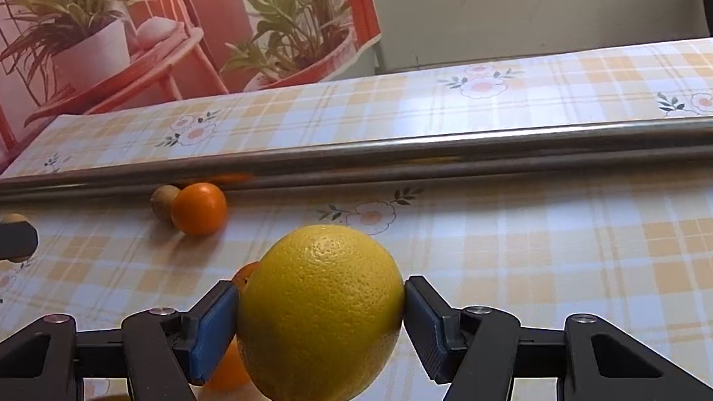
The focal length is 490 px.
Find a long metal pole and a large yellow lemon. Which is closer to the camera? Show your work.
Long metal pole: at (309, 164), depth ≈ 32.5 cm
Large yellow lemon: at (323, 302), depth ≈ 11.4 cm
Comparison: 11.4 < 32.5
Answer: large yellow lemon
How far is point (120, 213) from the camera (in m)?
0.383
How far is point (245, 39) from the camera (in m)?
0.968
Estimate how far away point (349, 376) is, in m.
0.114
